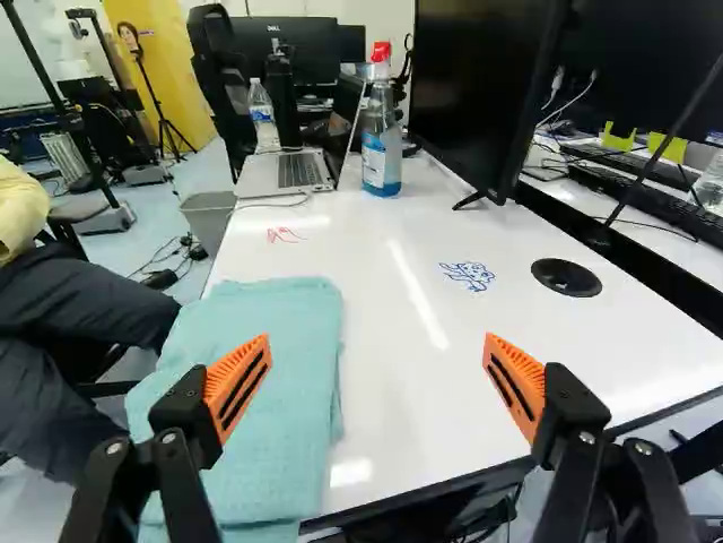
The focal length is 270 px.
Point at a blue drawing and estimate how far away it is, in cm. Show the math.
Pixel: (465, 275)
Opposite edges: (445, 277), (495, 277)
Apparent span = 495 - 445 = 50 px
Physical span: about 7.2 cm
Depth = focal length * physical span / apparent span = 270 * 7.2 / 50 = 38.9 cm
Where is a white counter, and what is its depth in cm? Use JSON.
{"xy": [407, 396], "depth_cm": 25.0}
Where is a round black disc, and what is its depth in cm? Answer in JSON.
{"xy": [567, 277], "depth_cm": 38.4}
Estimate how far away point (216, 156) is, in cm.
365.7
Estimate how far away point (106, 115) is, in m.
2.525
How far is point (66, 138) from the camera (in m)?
2.608
